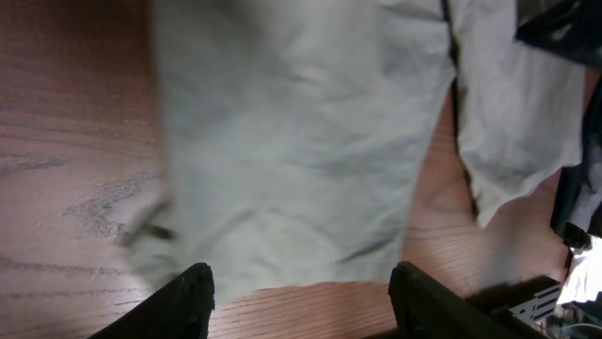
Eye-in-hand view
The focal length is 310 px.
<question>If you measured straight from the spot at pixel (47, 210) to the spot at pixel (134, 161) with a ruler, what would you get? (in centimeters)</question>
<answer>Straight line: 5.3 cm.</answer>
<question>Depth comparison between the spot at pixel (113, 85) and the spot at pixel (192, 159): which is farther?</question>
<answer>That's the spot at pixel (192, 159).</answer>
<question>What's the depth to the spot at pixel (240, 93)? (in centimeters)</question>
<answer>Maybe 21.4 cm.</answer>
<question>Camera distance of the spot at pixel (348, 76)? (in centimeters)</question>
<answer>25.3 cm, roughly.</answer>
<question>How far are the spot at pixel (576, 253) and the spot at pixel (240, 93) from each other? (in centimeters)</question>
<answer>About 65.9 cm.</answer>
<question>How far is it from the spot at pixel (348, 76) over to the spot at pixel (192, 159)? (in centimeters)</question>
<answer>The distance is about 14.0 cm.</answer>
